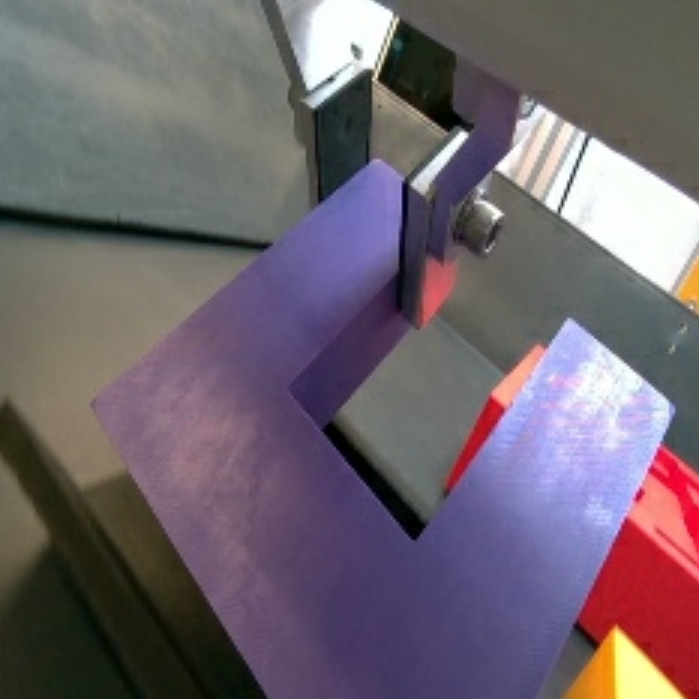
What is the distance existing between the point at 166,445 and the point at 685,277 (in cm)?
58.6

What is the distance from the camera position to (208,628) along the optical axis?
0.430ft

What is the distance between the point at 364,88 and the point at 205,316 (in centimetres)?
9.7

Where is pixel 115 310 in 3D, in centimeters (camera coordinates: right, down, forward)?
(-11.5, -1.4, 23.1)

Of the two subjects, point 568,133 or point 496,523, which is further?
point 568,133

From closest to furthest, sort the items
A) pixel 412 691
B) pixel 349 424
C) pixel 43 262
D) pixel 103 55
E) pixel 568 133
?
1. pixel 412 691
2. pixel 43 262
3. pixel 349 424
4. pixel 103 55
5. pixel 568 133

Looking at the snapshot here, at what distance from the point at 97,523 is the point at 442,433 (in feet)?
0.787

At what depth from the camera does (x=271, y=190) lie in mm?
430

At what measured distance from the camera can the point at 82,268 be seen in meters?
0.241

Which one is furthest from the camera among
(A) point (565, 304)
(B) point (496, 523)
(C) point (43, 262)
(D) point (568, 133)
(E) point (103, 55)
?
(D) point (568, 133)

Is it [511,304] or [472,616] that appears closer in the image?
[472,616]

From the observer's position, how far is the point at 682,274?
535mm

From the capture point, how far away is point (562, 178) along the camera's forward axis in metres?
0.629

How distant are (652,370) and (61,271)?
52.7 centimetres

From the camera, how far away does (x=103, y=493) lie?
144 millimetres

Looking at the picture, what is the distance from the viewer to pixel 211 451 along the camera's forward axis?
15.2 cm

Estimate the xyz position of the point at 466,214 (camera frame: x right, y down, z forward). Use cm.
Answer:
(4.3, -3.7, 17.1)

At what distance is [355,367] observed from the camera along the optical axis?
0.643ft

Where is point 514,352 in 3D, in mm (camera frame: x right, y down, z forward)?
(190, 3, 535)

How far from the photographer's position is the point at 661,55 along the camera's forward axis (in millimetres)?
78

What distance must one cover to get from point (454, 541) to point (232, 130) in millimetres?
341

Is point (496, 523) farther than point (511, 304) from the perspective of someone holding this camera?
No

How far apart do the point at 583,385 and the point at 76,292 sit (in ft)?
0.735
